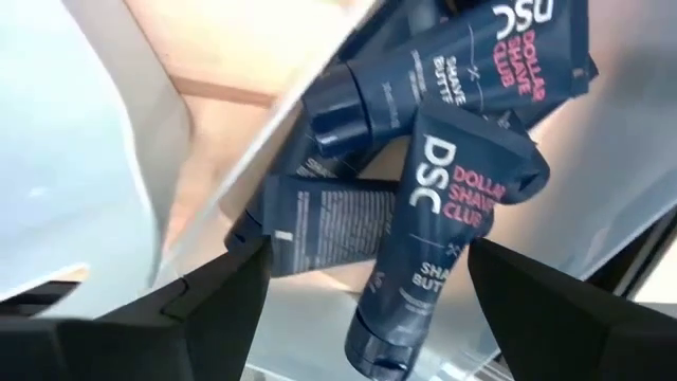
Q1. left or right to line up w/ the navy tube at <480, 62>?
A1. Right.

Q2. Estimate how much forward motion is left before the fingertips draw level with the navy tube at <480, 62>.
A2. Approximately 2.1 cm.

